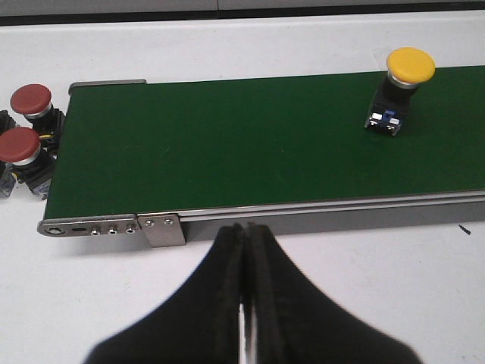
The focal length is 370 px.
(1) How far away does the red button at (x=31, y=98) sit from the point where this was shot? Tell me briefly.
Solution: The depth at the red button at (x=31, y=98) is 36.5 cm.
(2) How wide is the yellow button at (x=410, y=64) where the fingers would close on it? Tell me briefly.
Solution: Measured across, the yellow button at (x=410, y=64) comes to 3.8 cm.
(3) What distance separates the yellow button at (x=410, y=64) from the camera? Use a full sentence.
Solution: The yellow button at (x=410, y=64) lies at roughly 31.5 cm from the camera.
